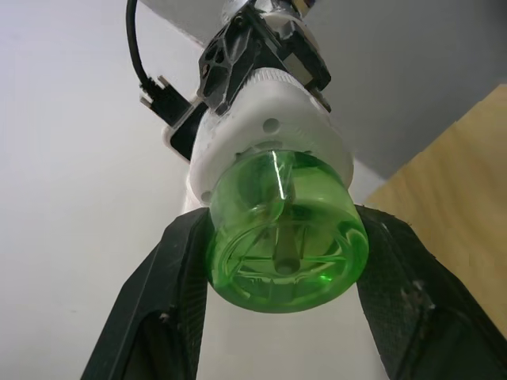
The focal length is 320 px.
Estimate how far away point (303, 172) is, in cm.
8.2
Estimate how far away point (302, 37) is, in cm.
15.0
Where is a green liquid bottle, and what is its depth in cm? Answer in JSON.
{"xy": [287, 249], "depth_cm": 7.7}
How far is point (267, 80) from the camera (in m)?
0.105
